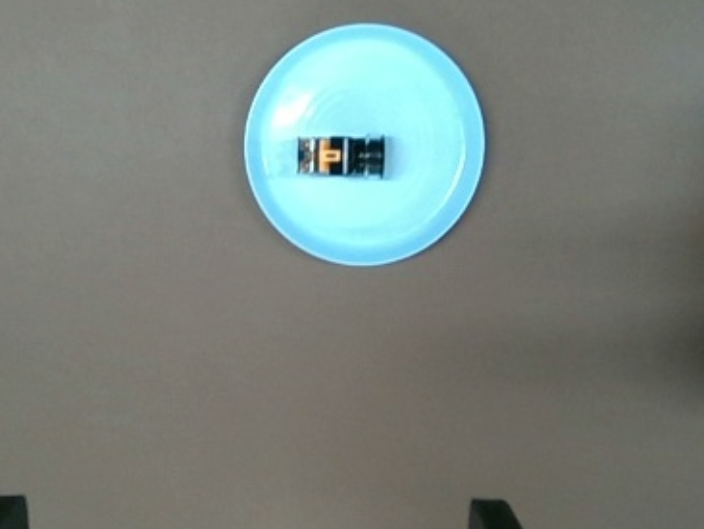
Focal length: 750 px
Point column 156, row 8 is how far from the camera, in m? Number only.
Answer:
0.590
The switch @ column 343, row 152 from the plate @ column 362, row 75, distance, in m? Number only.
Answer:
0.068
Work out how far point column 633, row 352 is from the camera's viewpoint. I need it in m. Number only.
Answer:
0.613
So how far is point column 526, row 279 from point column 556, row 22, in m? Number only.
Answer:
0.200
Give me the range from the camera to the plate @ column 362, row 75. I need it in m. Number only.
Answer:
0.583
